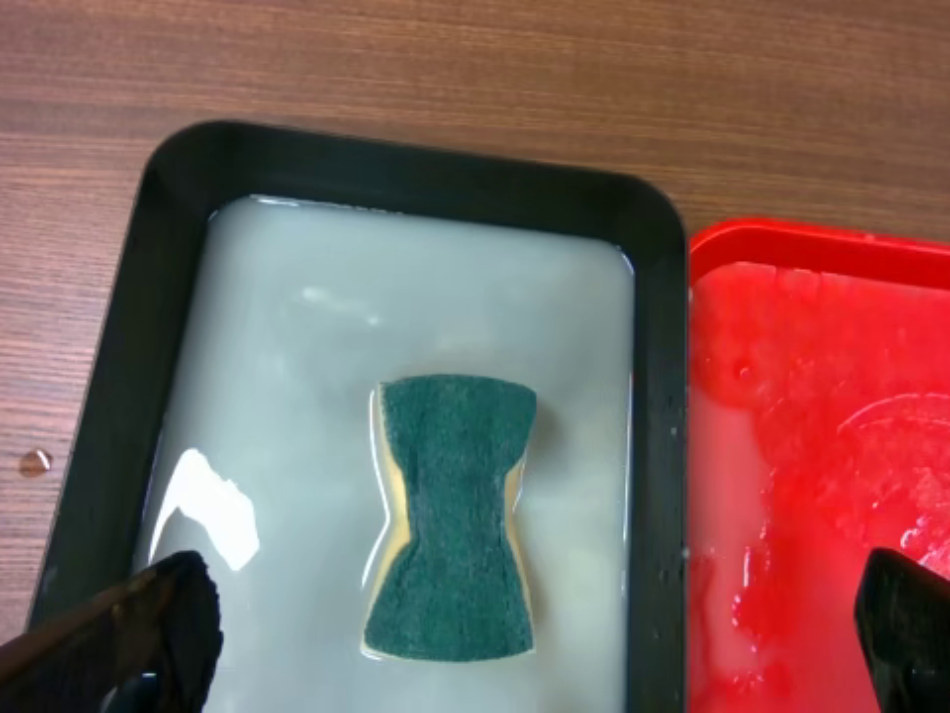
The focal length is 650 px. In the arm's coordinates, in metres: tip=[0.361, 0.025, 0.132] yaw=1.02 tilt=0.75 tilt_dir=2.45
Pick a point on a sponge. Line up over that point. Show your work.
Sponge: at (450, 611)
Where the gripper would land: (487, 565)
Offset right in the picture ≈ -0.012 m
Offset up in the picture ≈ -0.013 m
Picture right, in the arm's axes = (cos(yaw), sin(yaw)) = (cos(1.02), sin(1.02)) = (0.523, 0.852)
Picture up, in the arm's axes = (-sin(yaw), cos(yaw)) = (-0.852, 0.523)
Move = offset right × picture right + offset up × picture up = -0.012 × (0.523, 0.852) + (-0.013) × (-0.852, 0.523) = (0.005, -0.017) m
Goal = tip + move = (0.361, 0.025) + (0.005, -0.017) = (0.366, 0.008) m
Distance to move = √(0.005² + (-0.017)²) = 0.018 m
Lined up to begin with (within 0.02 m)? 0.018 < 0.02, so yes
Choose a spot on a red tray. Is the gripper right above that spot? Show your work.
Red tray: at (929, 385)
Where the gripper would land: (487, 565)
Offset right in the picture ≈ 0.190 m
Offset up in the picture ≈ 0.073 m
Picture right, in the arm's axes = (cos(yaw), sin(yaw)) = (cos(1.02), sin(1.02)) = (0.523, 0.852)
Picture up, in the arm's axes = (-sin(yaw), cos(yaw)) = (-0.852, 0.523)
Move = offset right × picture right + offset up × picture up = 0.190 × (0.523, 0.852) + 0.073 × (-0.852, 0.523) = (0.037, 0.200) m
Goal = tip + move = (0.361, 0.025) + (0.037, 0.200) = (0.398, 0.225) m
Distance to move = √(0.037² + 0.200²) = 0.203 m
Lined up (within 0.02 m)? 0.203 ≥ 0.02, so no
